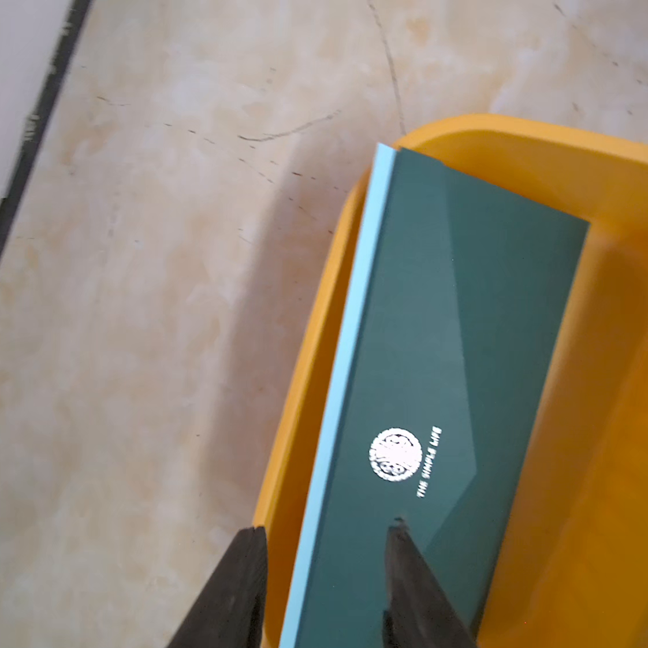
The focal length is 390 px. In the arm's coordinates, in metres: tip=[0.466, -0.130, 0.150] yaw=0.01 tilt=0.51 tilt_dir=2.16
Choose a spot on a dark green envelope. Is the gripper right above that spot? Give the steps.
Dark green envelope: at (447, 335)
Where the gripper would land: (360, 460)
Gap right in the picture ≈ 0.032 m
Gap up in the picture ≈ 0.047 m
Picture right, in the arm's axes = (cos(yaw), sin(yaw)) = (cos(0.01), sin(0.01)) = (1.000, 0.010)
Picture up, in the arm's axes = (-sin(yaw), cos(yaw)) = (-0.010, 1.000)
Move = gap right * picture right + gap up * picture up = 0.032 * (1.000, 0.010) + 0.047 * (-0.010, 1.000) = (0.032, 0.047) m
Goal = tip + move = (0.466, -0.130) + (0.032, 0.047) = (0.498, -0.083) m
Distance to move = sqrt(0.032^2 + 0.047^2) = 0.057 m
Lined up (within 0.02 m)? 0.057 >= 0.02, so no
